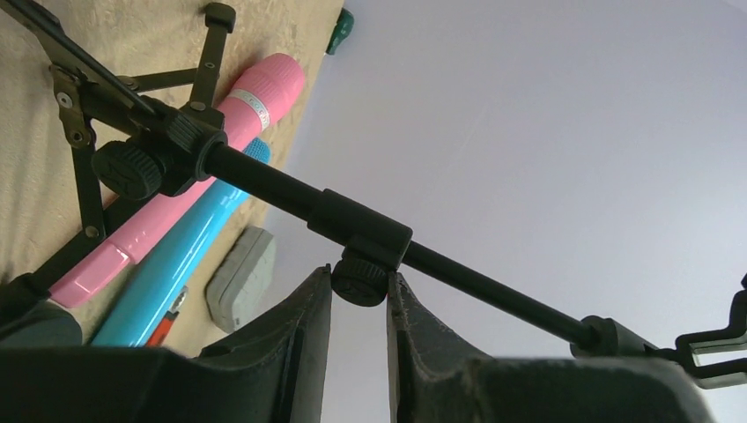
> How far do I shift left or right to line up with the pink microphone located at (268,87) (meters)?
0.077 m to the left
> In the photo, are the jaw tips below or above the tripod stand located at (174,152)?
below
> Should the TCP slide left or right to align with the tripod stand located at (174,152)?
left
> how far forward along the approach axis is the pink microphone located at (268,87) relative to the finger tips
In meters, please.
0.185 m
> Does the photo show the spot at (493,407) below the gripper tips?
yes
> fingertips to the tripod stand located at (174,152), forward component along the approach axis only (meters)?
0.031 m
